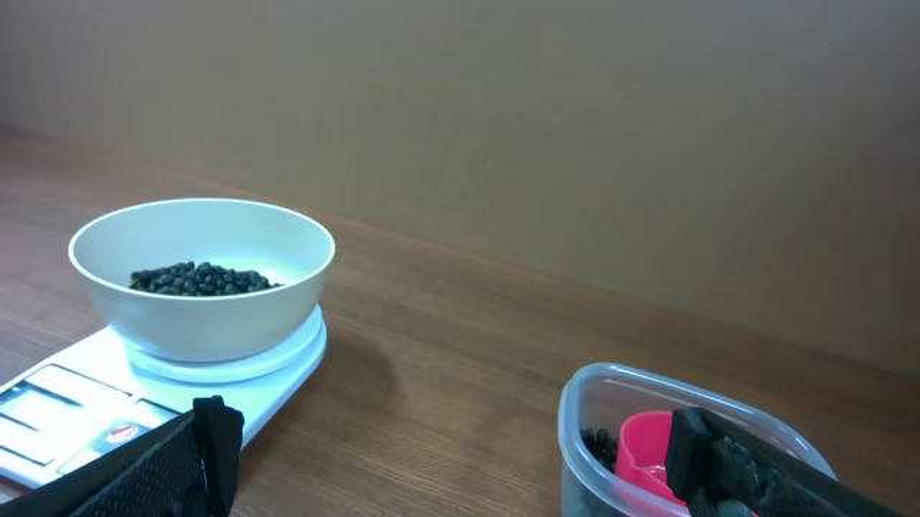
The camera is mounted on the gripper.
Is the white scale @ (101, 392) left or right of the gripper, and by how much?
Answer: Left by 22.7 cm
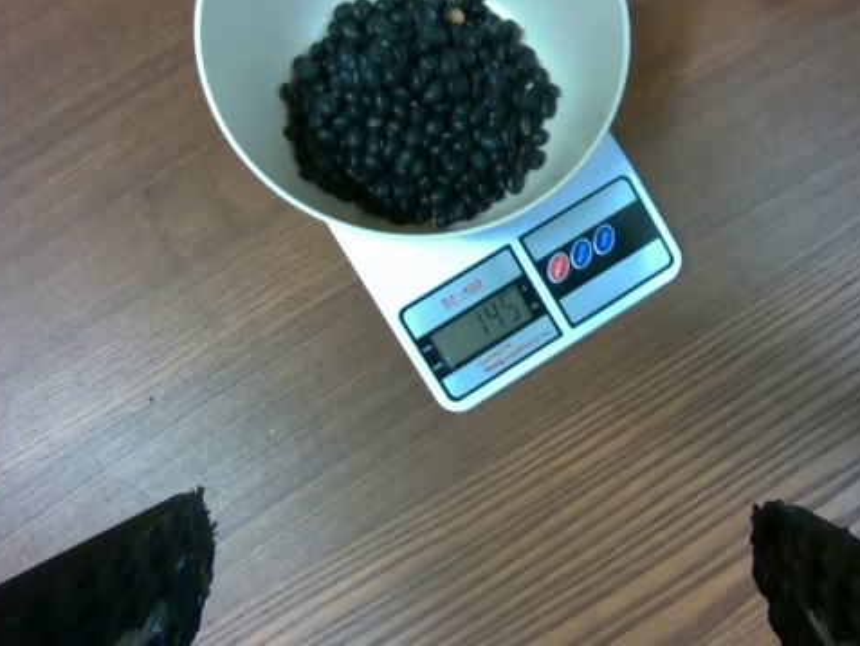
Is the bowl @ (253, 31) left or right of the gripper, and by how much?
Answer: Left by 10.4 cm
